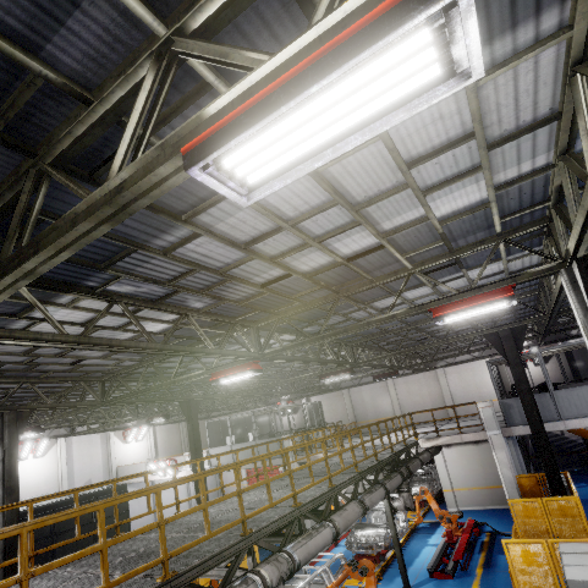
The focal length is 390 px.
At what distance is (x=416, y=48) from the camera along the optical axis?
6.52 ft

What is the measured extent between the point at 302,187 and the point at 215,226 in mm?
1469

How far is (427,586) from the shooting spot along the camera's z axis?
1272 cm

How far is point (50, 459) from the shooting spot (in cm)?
2554

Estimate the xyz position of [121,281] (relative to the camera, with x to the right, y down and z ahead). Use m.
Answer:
(-3.25, -0.21, 7.19)

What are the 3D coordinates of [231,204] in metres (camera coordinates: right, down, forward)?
(-0.90, -1.23, 5.61)

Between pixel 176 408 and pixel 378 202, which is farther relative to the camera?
pixel 176 408

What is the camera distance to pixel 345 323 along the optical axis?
47.0ft

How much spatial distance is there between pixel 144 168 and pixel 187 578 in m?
6.05

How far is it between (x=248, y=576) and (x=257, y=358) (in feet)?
18.6

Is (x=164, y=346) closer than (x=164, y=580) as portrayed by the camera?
No

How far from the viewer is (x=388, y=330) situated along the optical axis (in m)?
17.1

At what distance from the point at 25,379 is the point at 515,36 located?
14.9 meters

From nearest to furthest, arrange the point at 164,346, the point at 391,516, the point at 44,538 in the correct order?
1. the point at 164,346
2. the point at 391,516
3. the point at 44,538

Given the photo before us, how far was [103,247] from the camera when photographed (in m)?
5.93

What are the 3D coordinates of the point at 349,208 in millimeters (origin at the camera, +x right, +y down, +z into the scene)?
(827, -1293, 6281)

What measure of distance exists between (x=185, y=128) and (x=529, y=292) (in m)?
15.5

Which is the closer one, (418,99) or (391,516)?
(418,99)

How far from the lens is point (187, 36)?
3.15 m

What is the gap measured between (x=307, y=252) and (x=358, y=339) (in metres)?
10.9

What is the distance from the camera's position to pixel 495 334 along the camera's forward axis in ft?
50.3

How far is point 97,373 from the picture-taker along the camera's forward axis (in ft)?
46.5

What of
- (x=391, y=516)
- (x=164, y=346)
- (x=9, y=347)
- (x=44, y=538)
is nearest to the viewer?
(x=164, y=346)
